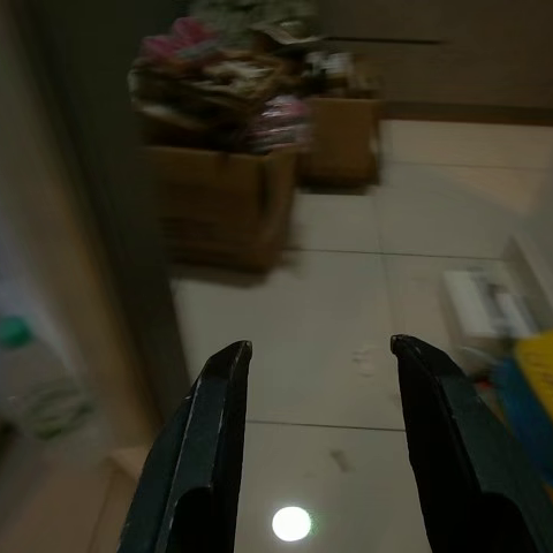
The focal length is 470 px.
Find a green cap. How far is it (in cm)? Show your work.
Pixel: (12, 333)
Edges: (4, 318), (19, 347)
Size in pixels = √((19 − 4)² + (347 − 318)²) = 33 px
True size ≈ 3.0 cm
Distance from the camera = focal length × true size / size in pixels = 470 × 3.0 / 33 = 42.7 cm
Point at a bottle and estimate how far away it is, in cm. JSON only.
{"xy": [45, 403], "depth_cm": 48.1}
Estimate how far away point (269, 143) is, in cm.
110.7
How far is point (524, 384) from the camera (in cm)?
75.6
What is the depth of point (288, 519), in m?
0.820
